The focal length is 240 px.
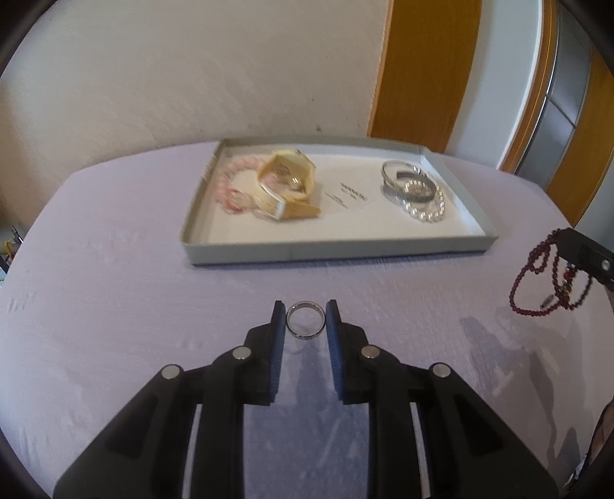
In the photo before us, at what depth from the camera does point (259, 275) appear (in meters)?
0.175

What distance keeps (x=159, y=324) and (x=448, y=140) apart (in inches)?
19.82

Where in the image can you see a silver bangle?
(407,181)

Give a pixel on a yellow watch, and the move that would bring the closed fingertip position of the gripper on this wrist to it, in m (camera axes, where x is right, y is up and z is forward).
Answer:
(288, 183), offset (-0.020, 0.107, 0.113)

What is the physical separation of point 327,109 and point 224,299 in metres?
0.322

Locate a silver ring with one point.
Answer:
(306, 321)

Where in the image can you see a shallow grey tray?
[338, 252]

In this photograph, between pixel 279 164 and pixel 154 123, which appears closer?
pixel 279 164

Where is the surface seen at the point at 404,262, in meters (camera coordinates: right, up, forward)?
(0.084, -0.009, 0.193)

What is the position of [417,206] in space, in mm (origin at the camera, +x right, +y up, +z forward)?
(118, 48, 231)

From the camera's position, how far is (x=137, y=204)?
22.2cm

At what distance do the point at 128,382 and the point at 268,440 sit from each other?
10.2 cm

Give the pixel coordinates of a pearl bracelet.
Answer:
[425, 209]

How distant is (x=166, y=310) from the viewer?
0.148m

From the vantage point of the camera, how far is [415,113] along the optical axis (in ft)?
1.032

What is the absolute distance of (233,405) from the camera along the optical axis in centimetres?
5.4

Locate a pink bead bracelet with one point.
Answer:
[231,183]

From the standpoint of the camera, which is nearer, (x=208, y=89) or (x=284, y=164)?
(x=284, y=164)

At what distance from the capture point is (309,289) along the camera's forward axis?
17.1 centimetres

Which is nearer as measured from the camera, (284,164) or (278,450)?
(278,450)

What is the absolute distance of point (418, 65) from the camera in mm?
247

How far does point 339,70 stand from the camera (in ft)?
0.899
